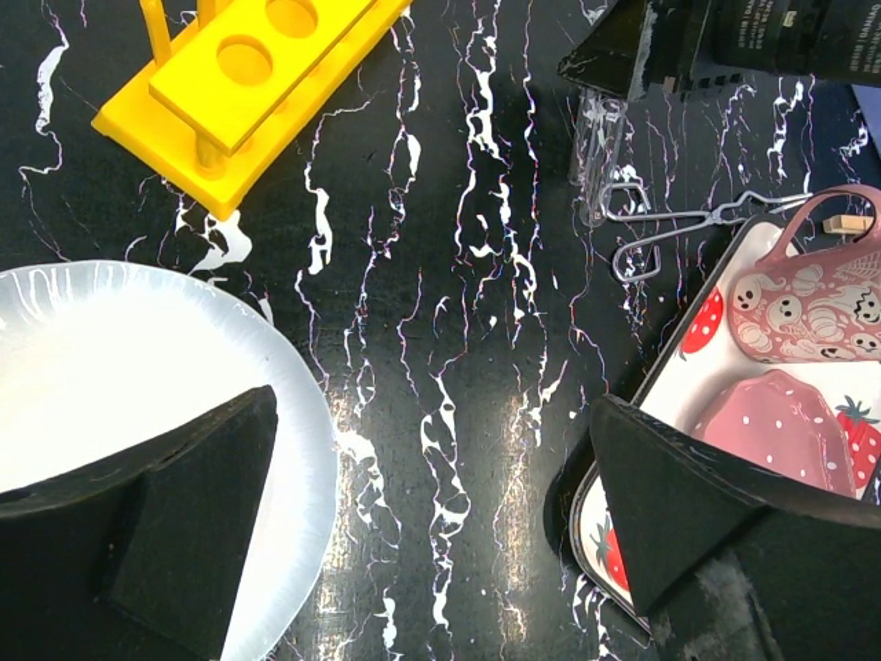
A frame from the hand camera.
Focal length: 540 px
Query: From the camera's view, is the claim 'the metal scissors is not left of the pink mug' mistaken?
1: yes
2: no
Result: 1
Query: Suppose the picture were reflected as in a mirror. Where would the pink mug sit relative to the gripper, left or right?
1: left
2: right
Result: 1
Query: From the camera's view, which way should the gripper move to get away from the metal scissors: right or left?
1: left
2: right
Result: 1
